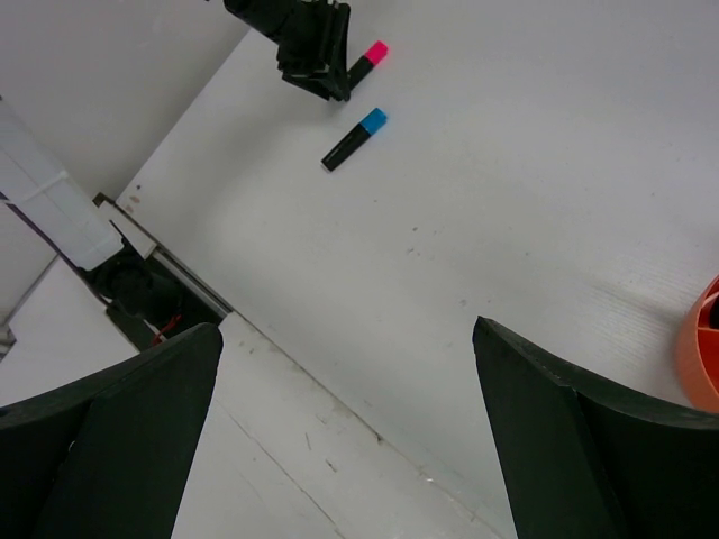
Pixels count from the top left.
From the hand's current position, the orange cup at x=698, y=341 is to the right.
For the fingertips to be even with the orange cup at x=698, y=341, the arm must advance 7.2cm.
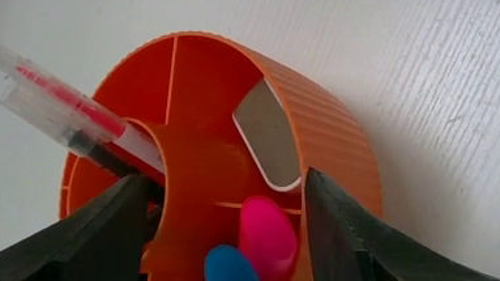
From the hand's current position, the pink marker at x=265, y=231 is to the right.
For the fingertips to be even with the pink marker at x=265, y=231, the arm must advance 0.7cm.
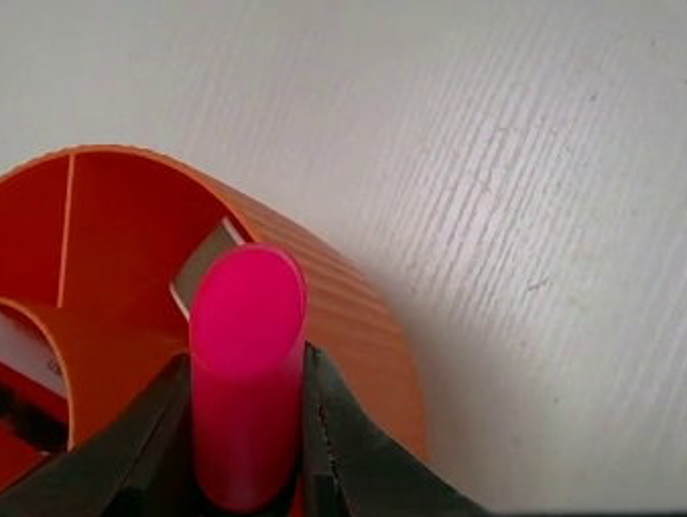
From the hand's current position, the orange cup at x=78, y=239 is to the left.
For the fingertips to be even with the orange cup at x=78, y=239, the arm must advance 6.2cm.
